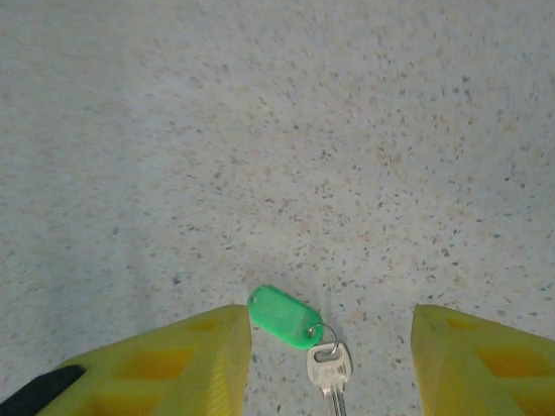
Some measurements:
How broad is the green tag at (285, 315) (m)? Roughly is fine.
0.02

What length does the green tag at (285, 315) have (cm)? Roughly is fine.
5

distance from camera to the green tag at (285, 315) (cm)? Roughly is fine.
23

